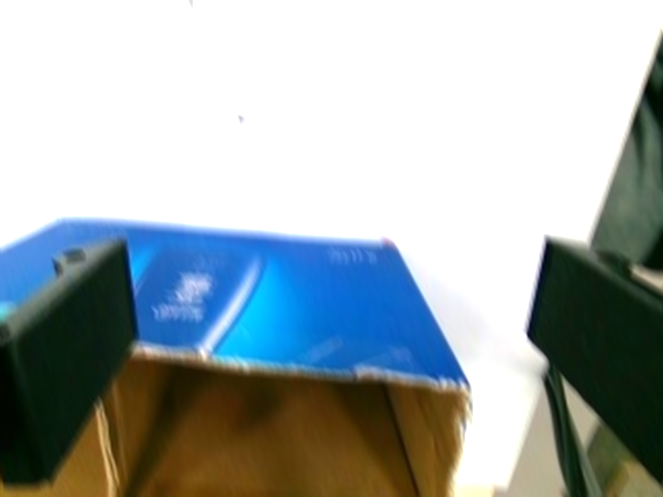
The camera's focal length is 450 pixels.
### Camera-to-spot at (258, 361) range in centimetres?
17.4 centimetres

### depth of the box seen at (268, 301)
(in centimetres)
22.3 centimetres

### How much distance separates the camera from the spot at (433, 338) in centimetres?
21.1 centimetres

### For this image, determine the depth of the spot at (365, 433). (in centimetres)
28.3 centimetres

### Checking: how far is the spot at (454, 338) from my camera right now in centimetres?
36.9 centimetres

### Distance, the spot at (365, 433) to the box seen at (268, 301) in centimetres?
12.0 centimetres

